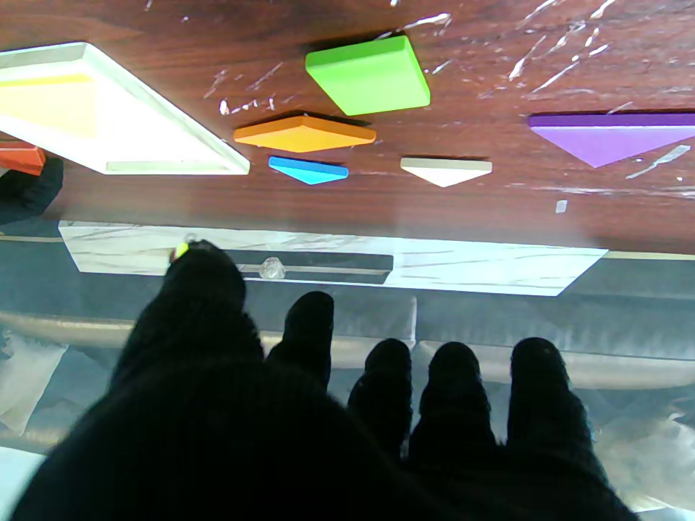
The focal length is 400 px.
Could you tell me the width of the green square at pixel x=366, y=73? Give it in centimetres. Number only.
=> 4.8
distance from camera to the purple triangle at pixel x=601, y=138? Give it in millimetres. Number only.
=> 232
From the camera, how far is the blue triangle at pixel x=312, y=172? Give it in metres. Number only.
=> 0.327
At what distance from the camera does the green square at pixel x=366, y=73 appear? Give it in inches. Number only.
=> 7.3
